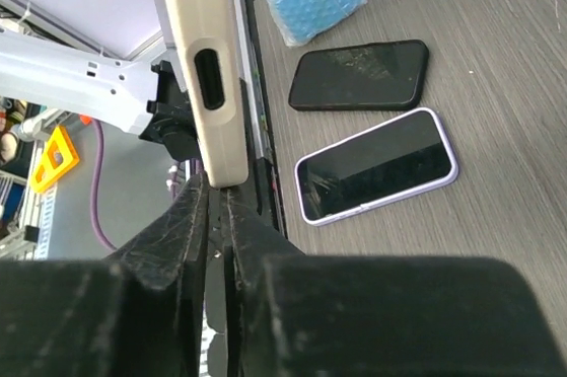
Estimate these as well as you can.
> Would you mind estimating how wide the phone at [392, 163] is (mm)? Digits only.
75
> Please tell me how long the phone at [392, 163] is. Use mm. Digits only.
150
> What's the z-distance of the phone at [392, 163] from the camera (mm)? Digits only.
405
